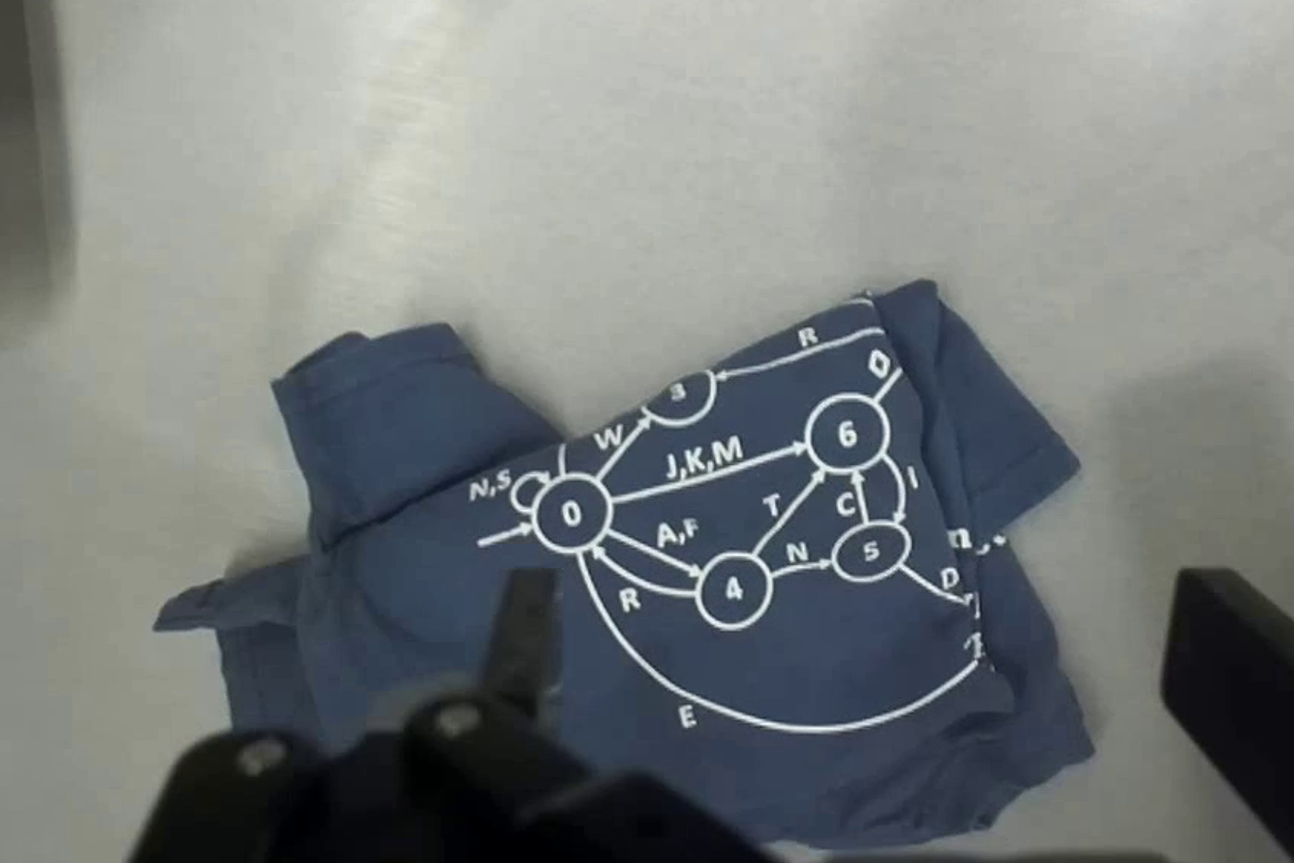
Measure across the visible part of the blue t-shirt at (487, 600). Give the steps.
Physical size ≈ 31.3 cm
Opposite edges: (163, 629), (1010, 554)
Size in pixels = √((1010 − 163)² + (629 − 554)²) = 850 px
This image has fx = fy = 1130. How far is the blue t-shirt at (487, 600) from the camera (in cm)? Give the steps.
Distance from the camera = focal length × physical size / size in pixels = 1130 × 31.3 / 850 = 41.6 cm
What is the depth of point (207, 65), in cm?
42.6
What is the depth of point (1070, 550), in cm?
42.4
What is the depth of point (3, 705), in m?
0.495
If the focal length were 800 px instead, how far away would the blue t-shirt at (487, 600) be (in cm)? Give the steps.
Distance from the camera = focal length × physical size / size in pixels = 800 × 31.3 / 850 = 29.5 cm
